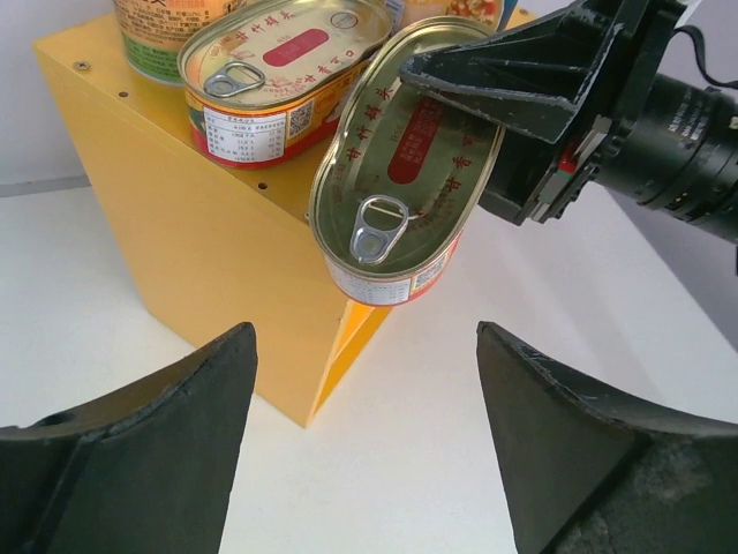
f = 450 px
can u tell if the tilted oval tin @ (x=404, y=162) is left or right of gripper
Answer:
Should be right.
